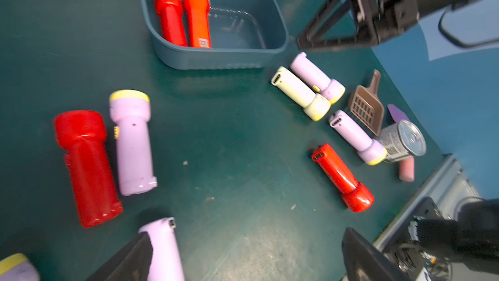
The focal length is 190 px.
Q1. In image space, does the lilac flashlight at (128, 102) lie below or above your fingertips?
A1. In the shot, the lilac flashlight at (128, 102) is above the fingertips.

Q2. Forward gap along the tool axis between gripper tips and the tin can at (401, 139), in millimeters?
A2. Approximately 250 mm.

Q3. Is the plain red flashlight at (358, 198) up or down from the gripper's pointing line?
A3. It's down in the gripper's frame.

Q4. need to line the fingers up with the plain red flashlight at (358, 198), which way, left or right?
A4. I'd say right.

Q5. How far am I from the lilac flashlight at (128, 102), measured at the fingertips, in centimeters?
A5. Estimated at 21 cm.

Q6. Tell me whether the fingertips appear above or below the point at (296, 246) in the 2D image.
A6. The fingertips appear above the point at (296, 246) in the 2D image.

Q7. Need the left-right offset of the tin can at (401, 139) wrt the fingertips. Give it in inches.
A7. Estimate: 12 in to the right.

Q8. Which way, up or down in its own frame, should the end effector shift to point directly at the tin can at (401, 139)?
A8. Move the gripper down.

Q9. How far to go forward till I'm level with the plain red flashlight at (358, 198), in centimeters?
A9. 17 cm along the approach axis.

